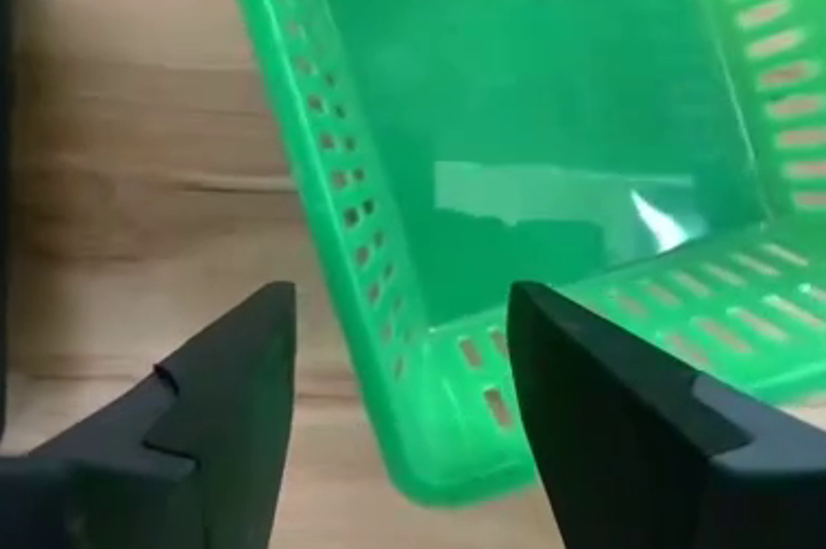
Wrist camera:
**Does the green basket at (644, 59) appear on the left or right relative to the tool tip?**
right

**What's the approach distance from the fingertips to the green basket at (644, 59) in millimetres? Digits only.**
80

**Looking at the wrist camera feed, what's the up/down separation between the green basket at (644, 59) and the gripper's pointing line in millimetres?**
up by 27

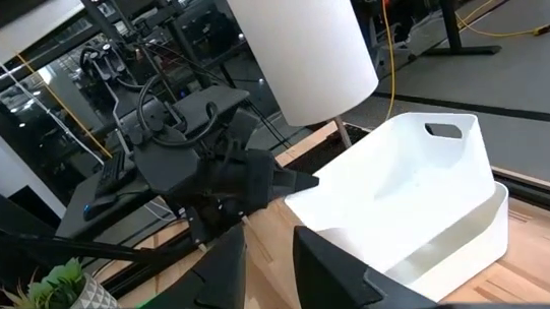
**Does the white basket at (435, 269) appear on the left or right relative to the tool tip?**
right

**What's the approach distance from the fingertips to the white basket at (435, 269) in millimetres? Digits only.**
193

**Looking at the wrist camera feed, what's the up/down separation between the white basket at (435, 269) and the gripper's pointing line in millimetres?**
down by 149

